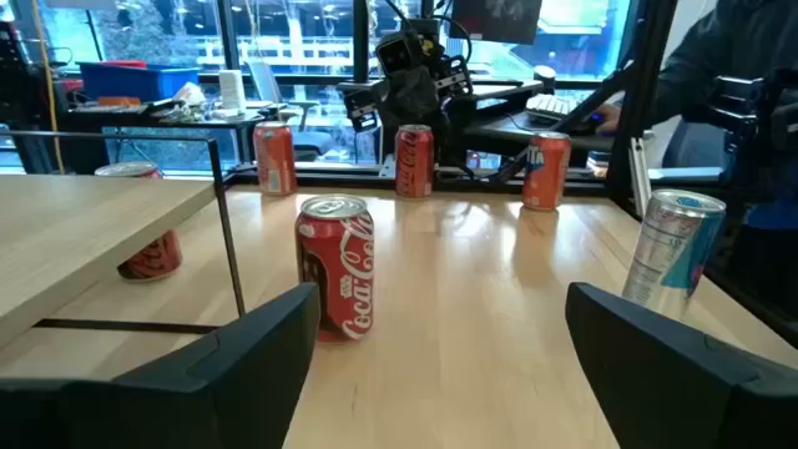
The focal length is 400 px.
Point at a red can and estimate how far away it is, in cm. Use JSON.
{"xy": [333, 230], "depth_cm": 31.1}
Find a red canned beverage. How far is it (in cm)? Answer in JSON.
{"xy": [272, 132], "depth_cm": 67.9}
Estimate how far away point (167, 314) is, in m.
0.396
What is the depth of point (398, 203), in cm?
69.4
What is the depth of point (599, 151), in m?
0.887
